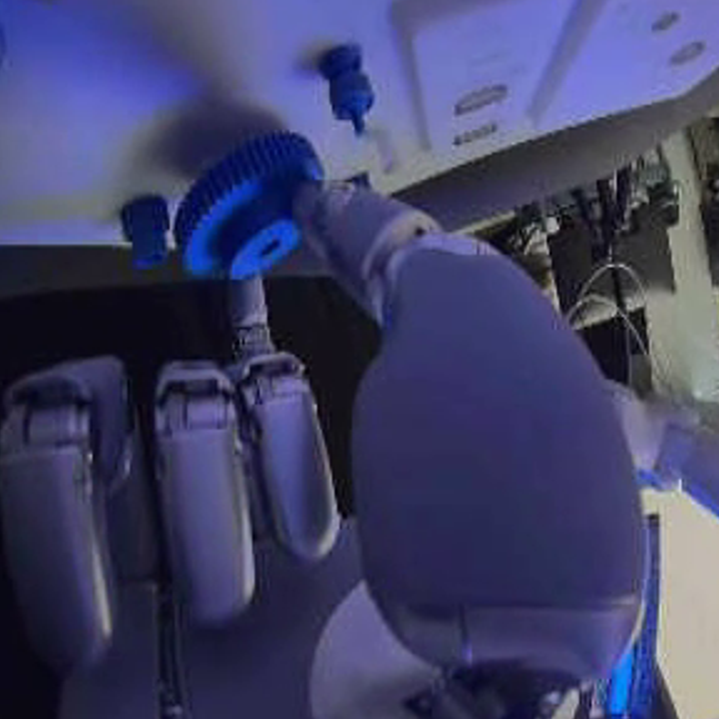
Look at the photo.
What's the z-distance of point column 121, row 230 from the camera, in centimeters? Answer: Estimated at 13.5 cm.
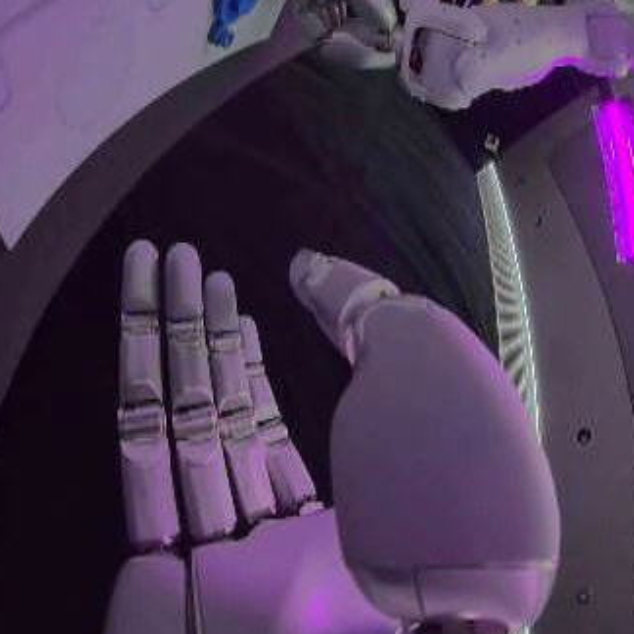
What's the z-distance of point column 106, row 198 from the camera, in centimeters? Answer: Estimated at 20.9 cm.
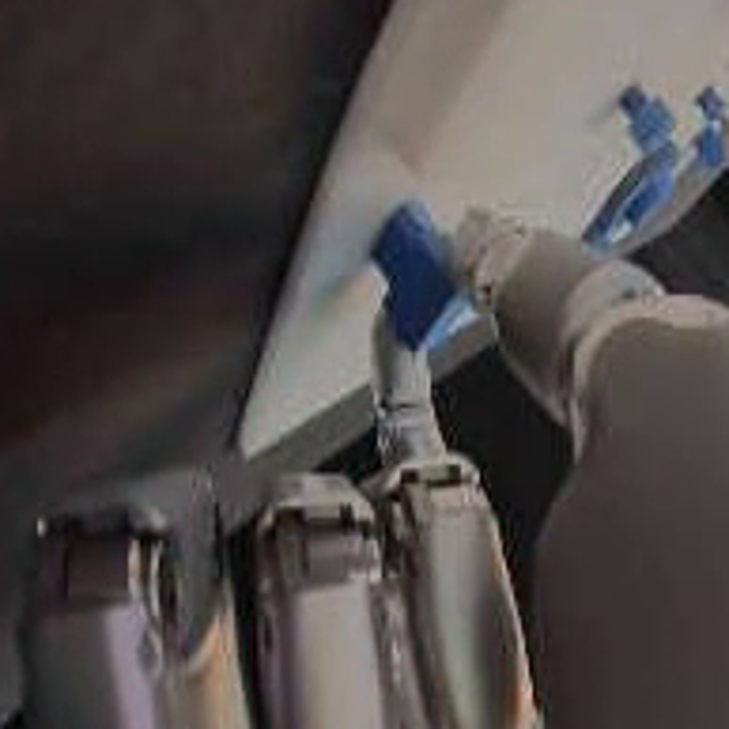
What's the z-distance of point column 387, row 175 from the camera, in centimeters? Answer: Estimated at 11.3 cm.
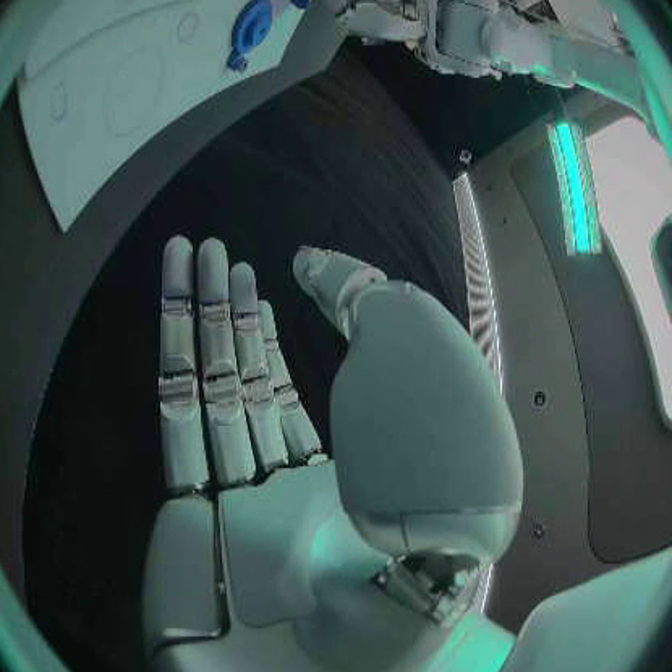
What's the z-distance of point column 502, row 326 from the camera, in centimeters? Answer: Estimated at 125.9 cm.
